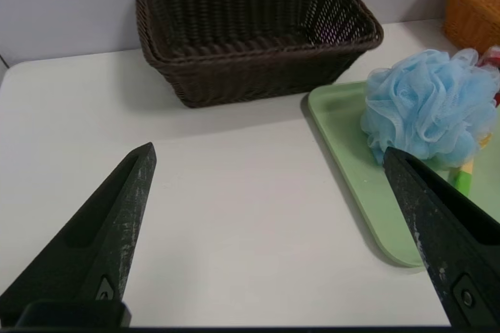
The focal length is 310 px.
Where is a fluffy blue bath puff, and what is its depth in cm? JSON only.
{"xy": [429, 116], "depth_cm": 31.0}
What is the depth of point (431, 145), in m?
0.331
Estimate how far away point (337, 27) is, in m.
0.446
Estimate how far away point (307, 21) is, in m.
0.505
